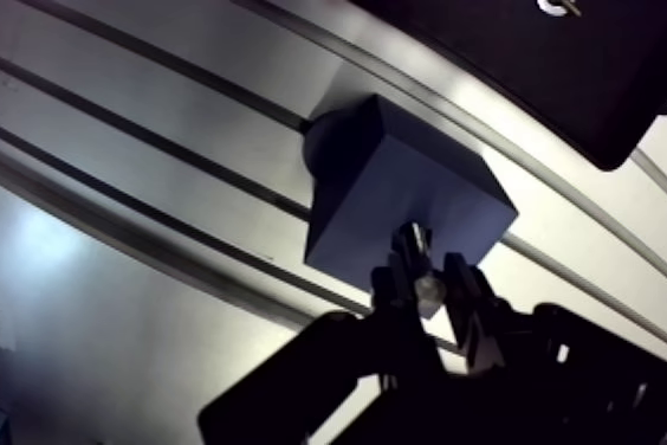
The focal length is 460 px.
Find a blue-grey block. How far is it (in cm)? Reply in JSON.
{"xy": [399, 175], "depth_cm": 19.0}
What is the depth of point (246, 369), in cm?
34.1
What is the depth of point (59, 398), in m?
0.38
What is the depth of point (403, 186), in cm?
19.2
